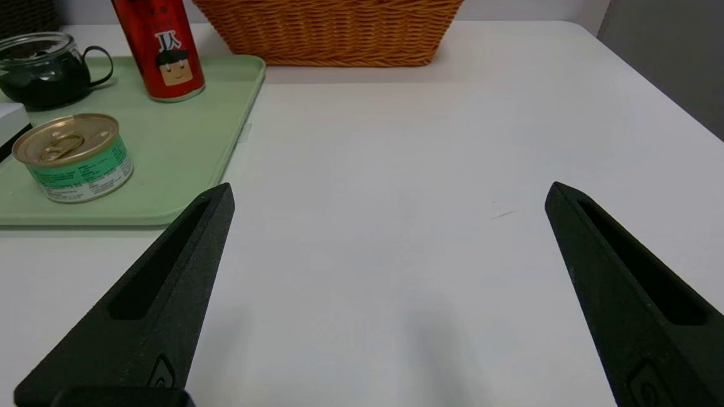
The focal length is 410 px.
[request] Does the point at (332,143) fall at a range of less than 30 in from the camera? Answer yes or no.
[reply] yes
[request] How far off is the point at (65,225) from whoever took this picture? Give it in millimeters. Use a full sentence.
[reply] The point at (65,225) has a depth from the camera of 262 mm.
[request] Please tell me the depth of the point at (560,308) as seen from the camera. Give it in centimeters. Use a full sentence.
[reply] The point at (560,308) appears at a camera distance of 21.5 cm.
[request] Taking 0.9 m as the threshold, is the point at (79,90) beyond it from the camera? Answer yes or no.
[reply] no
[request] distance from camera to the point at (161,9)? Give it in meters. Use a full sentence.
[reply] Looking through the camera, the point at (161,9) is about 0.340 m away.
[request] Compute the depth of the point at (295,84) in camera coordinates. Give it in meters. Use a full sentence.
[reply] The point at (295,84) has a depth from the camera of 0.417 m.
